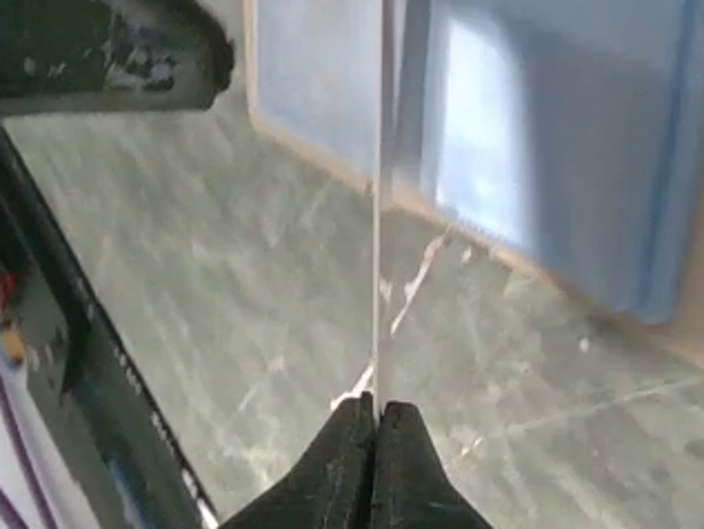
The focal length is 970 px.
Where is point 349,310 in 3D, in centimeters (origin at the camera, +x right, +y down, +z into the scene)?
(0.0, 1.2, 25.9)

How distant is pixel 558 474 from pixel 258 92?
0.12 m

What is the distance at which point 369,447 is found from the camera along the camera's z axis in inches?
4.72

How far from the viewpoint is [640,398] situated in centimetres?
18.3

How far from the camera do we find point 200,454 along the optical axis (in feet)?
1.21

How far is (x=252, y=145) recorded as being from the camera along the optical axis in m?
0.28

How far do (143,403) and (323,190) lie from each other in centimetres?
18.3

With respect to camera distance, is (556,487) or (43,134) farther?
(43,134)

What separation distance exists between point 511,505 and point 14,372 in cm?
39.7

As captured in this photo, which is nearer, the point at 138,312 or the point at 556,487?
the point at 556,487

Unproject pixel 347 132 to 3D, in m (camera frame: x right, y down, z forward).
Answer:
(-0.001, -0.030, 0.224)

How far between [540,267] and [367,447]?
0.07 m

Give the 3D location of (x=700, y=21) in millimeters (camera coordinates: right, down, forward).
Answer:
(52, -36, 142)

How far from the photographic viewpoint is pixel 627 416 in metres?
0.19

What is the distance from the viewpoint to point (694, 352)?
16.3 cm

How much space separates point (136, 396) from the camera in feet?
1.34

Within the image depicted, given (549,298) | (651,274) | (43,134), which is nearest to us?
(651,274)

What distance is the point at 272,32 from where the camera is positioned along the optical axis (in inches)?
9.49

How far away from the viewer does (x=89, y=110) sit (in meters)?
0.17

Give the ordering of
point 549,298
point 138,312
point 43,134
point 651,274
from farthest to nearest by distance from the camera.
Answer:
point 43,134 → point 138,312 → point 549,298 → point 651,274

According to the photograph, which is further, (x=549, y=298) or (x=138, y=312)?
(x=138, y=312)

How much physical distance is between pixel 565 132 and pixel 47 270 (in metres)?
0.33

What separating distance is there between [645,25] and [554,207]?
38 mm
